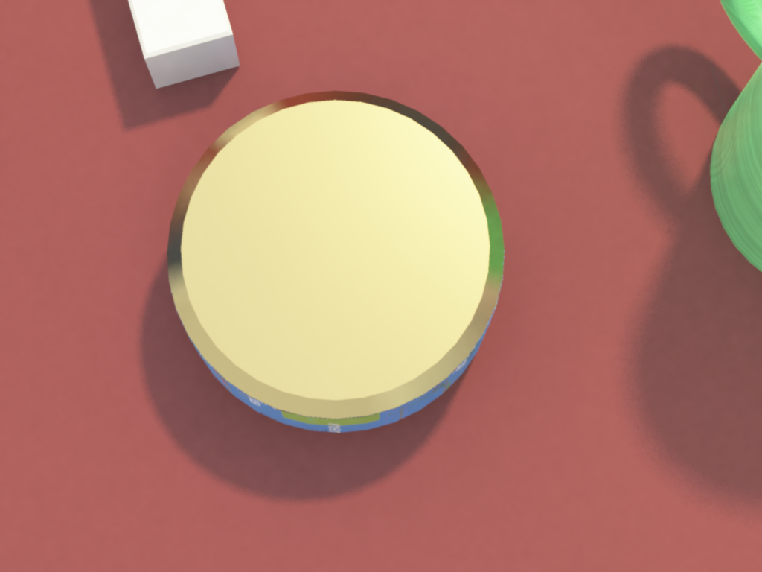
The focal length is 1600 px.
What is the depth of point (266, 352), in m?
0.39
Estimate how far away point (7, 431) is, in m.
0.42
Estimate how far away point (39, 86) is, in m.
0.45
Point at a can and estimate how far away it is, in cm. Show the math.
Location: (335, 260)
Edge pixels: (262, 108), (414, 412)
Span in pixels = sqrt((414 - 262)^2 + (412 - 108)^2) = 340 px
Real span ≈ 8.7 cm
Distance = focal length * real span / span in pixels = 1600 * 8.7 / 340 = 40.9 cm
